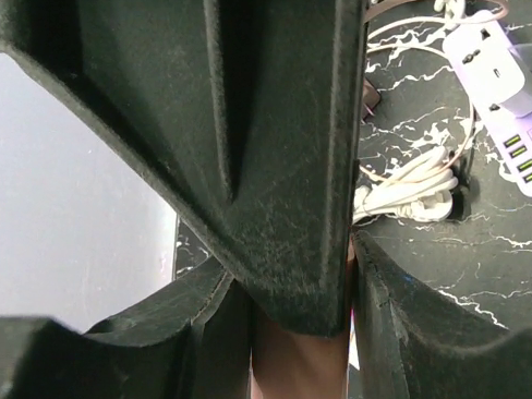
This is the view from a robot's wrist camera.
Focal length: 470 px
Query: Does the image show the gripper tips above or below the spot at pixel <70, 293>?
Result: Above
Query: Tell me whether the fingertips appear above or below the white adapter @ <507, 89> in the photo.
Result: Below
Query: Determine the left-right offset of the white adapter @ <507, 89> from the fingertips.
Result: Right: 13.7 centimetres
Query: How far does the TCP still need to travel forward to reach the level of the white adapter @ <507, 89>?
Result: Around 17.2 centimetres
